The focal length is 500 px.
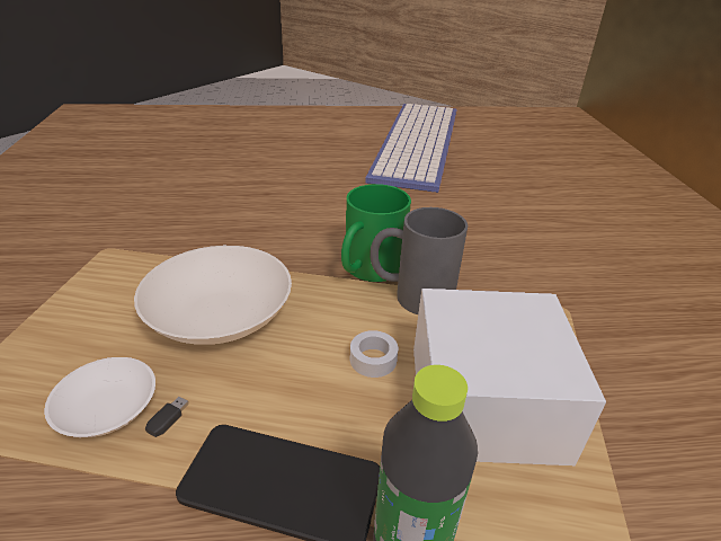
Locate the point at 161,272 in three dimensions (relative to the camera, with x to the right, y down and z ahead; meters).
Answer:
(-0.235, 0.002, 0.593)

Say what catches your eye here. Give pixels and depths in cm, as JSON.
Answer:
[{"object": "mug", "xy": [372, 227], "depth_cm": 60.2}, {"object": "box", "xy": [513, 372], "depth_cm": 41.0}, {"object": "phone", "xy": [282, 486], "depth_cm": 40.6}]

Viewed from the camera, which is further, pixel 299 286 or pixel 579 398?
pixel 299 286

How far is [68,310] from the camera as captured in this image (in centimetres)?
58.3

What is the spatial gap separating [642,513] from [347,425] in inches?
10.05

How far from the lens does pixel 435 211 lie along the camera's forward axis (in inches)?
23.25

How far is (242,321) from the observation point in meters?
0.572

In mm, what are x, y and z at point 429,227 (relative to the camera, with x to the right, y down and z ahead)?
(84, -52, 603)

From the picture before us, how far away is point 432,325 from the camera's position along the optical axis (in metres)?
0.454

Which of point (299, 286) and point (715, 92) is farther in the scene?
point (715, 92)

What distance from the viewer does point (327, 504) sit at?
1.297 ft

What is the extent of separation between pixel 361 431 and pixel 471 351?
5.02 inches

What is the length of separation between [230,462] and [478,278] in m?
0.391

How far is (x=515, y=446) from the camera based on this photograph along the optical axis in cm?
42.5

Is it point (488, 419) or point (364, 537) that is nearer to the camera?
point (364, 537)

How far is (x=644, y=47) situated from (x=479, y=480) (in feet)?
3.300

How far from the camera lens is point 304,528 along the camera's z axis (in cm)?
38.0

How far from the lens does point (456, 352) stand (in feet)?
1.401
